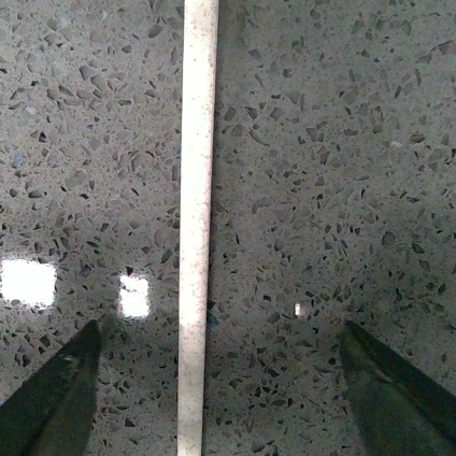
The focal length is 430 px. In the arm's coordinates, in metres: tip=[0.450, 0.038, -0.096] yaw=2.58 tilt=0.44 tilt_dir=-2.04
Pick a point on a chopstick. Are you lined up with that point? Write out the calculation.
Chopstick: pixel (197, 232)
Spot straight below the gripper: (210, 333)
Offset right in the image ≈ -0.004 m
Offset up in the image ≈ 0.023 m
Image right, in the arm's axes = (cos(yaw), sin(yaw)) = (cos(2.58), sin(2.58)) = (-0.846, 0.533)
Image up, in the arm's axes = (-sin(yaw), cos(yaw)) = (-0.533, -0.846)
Move = offset right · image right + offset up · image up = -0.004 · (-0.846, 0.533) + 0.023 · (-0.533, -0.846) = (-0.009, -0.022) m
New position = tip + move = (0.450, 0.038) + (-0.009, -0.022) = (0.441, 0.016) m
Distance to move = √((-0.009)² + (-0.022)²) = 0.024 m
Lined up (within 0.02 m)? 0.024 ≥ 0.02, so no
